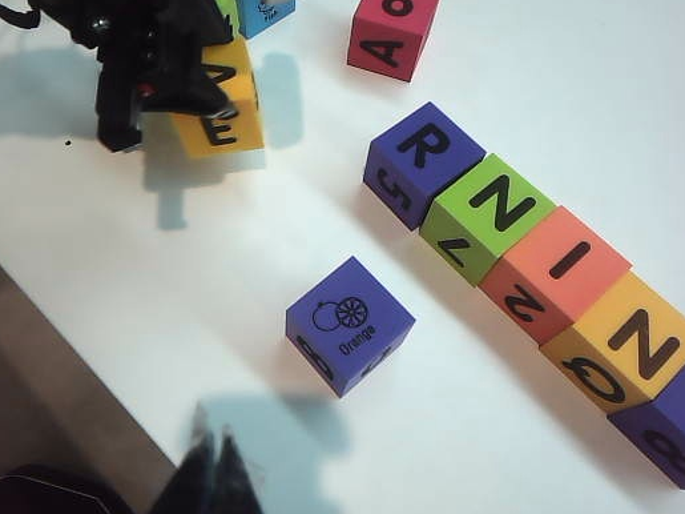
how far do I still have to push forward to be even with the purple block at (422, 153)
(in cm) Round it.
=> 28 cm
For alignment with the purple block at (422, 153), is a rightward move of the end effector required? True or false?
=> True
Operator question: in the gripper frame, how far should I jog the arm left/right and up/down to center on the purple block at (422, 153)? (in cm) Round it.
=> Right 10 cm and down 8 cm
